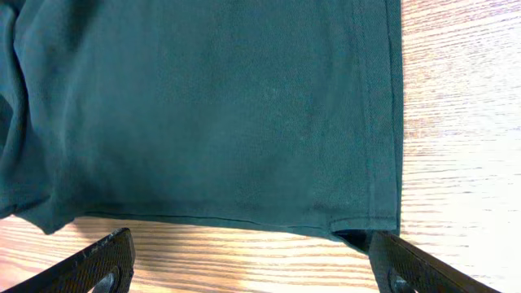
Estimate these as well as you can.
How far should the hand move laterally to line up with the cloth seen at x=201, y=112? (in cm)
left by 5.2cm
Say the depth of the cloth. (in cm)
23.8cm
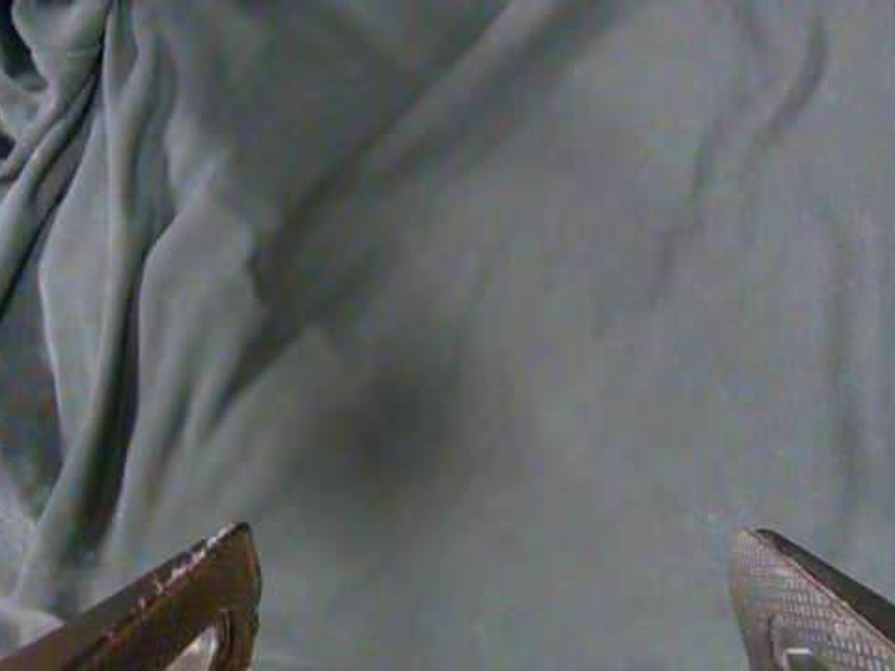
How far should the hand move laterally to line up with the black fabric seen at x=491, y=289? (in cm)
left by 0.8cm
Say the depth of the black fabric seen at x=491, y=289. (in cm)
25.3cm
